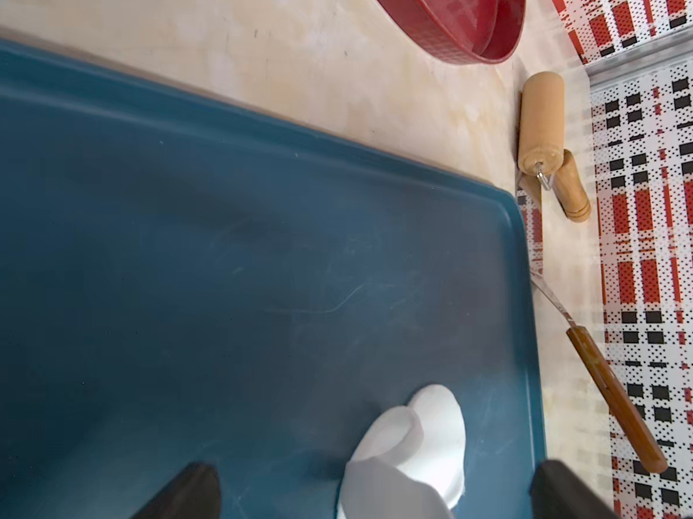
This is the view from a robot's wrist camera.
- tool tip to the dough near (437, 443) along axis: 9.3 cm.
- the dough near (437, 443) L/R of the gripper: Right.
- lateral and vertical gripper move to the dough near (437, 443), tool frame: 3.7 cm right, 9.8 cm down.
